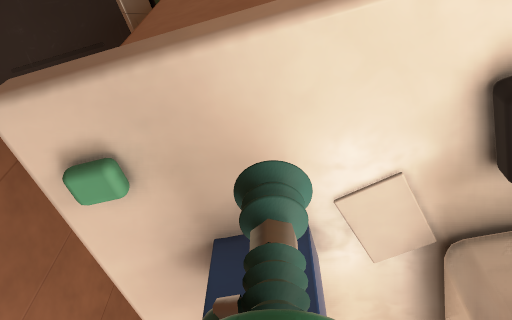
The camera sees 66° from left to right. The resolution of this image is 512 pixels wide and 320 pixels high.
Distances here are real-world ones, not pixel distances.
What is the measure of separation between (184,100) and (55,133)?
0.105 m

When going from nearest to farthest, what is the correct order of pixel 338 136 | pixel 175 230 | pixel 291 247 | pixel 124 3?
pixel 291 247 < pixel 338 136 < pixel 175 230 < pixel 124 3

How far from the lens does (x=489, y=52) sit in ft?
0.836

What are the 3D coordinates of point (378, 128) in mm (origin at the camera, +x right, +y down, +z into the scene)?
(90, -23, 289)

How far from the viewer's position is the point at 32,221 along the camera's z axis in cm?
116.9

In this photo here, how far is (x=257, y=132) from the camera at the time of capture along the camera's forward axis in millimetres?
293

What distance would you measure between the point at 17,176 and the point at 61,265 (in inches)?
12.29

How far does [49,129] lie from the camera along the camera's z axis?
0.295m

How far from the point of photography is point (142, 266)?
0.384 m

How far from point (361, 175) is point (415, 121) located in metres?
0.059

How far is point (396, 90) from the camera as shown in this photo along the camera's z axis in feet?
0.890

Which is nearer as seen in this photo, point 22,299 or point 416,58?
point 416,58

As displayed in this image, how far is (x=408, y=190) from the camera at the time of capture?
0.317m

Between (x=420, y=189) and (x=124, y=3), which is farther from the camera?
(x=124, y=3)

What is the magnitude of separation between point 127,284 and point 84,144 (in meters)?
0.170

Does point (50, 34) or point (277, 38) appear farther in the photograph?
point (50, 34)

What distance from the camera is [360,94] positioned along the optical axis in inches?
10.77

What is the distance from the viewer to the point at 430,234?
1.134 feet

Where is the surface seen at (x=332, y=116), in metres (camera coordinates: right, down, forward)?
(0.055, -0.031, 0.284)

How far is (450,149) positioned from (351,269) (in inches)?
5.94

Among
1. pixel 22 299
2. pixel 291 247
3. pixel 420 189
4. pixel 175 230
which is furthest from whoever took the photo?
pixel 22 299

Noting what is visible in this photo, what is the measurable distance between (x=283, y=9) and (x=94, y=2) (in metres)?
0.728

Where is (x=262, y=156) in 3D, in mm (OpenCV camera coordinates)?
(5, -3, 306)
